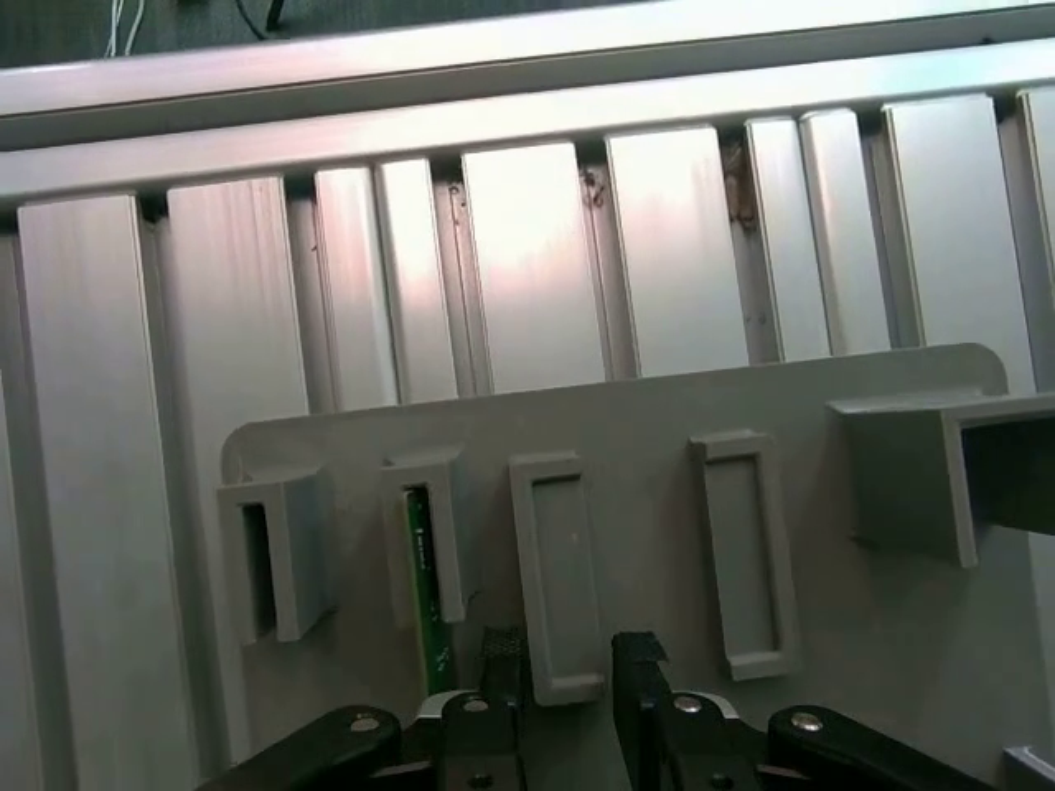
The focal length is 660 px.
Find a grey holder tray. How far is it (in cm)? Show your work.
Position in the image: (788, 519)
Edges: (235, 579), (1029, 561)
Size in pixels = √((1029 - 235)² + (579 - 561)²) = 794 px
Actual size ≈ 19.7 cm
Distance from the camera = focal length · actual size / size in pixels = 660 · 19.7 / 794 = 16.4 cm
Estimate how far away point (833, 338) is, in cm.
17.8
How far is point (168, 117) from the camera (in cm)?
17.5
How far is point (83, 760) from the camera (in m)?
0.166
